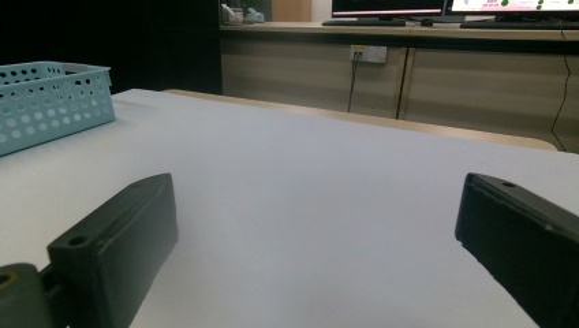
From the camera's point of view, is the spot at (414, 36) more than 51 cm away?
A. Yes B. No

A

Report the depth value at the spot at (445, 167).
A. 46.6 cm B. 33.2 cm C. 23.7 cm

B

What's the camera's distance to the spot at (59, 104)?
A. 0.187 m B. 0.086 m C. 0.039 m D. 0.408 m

D

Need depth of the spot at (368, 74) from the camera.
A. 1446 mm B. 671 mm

A

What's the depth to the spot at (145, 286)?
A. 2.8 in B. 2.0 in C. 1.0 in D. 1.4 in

A

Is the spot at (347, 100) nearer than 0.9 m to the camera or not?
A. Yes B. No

B

